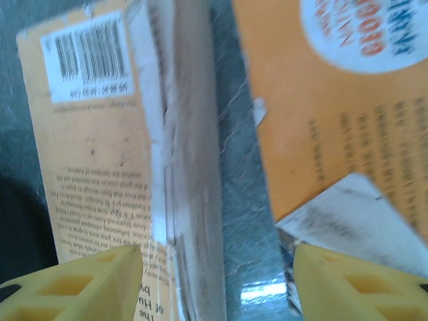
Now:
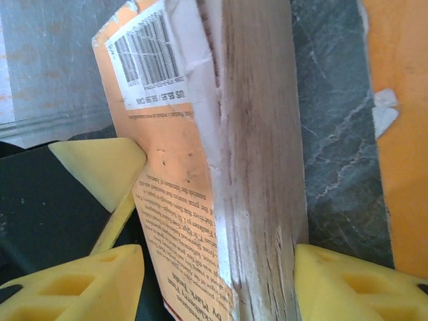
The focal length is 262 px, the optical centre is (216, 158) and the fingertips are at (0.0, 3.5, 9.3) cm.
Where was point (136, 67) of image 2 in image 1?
[78, 63]
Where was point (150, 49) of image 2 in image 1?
[98, 50]
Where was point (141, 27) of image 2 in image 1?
[92, 30]
